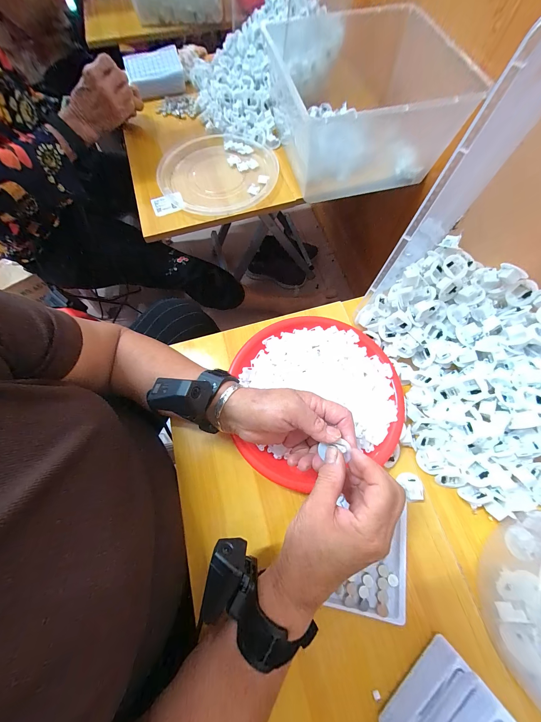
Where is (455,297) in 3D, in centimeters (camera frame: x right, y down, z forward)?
(25.4, -8.7, 34.6)

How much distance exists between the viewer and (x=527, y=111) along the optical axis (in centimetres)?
21.5

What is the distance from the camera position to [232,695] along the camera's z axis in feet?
0.659

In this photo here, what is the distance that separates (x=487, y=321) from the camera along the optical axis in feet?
1.067

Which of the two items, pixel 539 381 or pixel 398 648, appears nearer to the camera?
pixel 398 648

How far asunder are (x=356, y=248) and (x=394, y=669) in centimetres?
113.0

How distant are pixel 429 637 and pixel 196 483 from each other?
0.975 feet

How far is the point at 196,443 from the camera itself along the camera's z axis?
1.102ft

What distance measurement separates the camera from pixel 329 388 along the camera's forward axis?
34.6cm

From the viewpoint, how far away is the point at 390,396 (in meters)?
0.327

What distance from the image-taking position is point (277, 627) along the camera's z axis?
20.0 cm

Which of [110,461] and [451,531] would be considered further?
[451,531]

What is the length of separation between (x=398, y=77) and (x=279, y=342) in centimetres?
60.9

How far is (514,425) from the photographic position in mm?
298

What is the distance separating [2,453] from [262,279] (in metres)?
0.933

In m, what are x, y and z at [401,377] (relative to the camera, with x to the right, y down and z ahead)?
(0.183, 0.023, 0.351)

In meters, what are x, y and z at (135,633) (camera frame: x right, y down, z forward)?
(-0.104, 0.210, 0.193)

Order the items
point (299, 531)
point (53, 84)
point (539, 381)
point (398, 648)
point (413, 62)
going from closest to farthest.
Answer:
point (299, 531) → point (398, 648) → point (539, 381) → point (413, 62) → point (53, 84)

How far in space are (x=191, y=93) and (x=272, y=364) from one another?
0.691 meters

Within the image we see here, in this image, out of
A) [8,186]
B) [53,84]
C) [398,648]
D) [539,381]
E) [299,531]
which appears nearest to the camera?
[299,531]

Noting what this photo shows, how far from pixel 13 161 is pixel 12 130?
0.158 m

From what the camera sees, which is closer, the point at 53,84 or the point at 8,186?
the point at 8,186

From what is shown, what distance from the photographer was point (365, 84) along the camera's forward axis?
60.1cm
